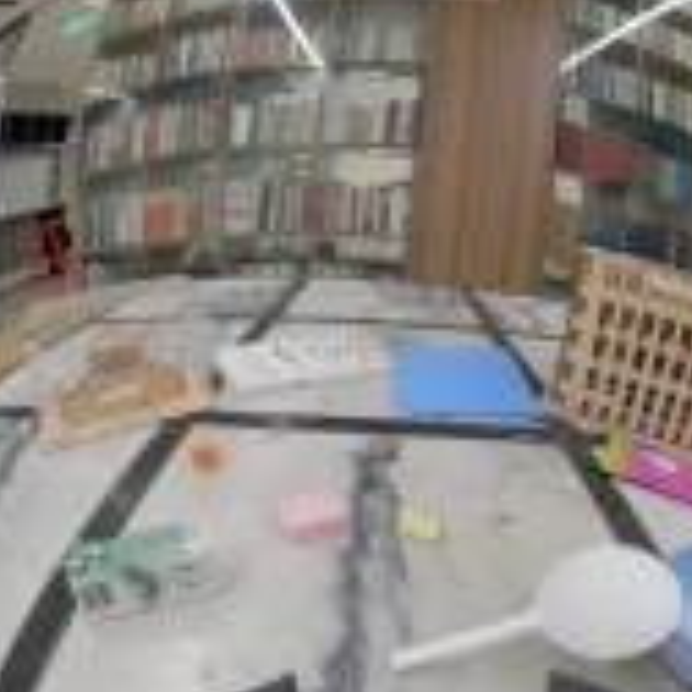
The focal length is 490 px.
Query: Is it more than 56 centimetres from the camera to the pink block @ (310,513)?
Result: no
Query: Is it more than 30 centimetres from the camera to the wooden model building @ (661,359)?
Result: yes
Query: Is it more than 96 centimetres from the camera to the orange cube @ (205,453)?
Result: no
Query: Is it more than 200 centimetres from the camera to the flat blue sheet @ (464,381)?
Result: no
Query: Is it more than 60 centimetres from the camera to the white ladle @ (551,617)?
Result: no
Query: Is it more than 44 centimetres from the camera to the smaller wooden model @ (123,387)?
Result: yes
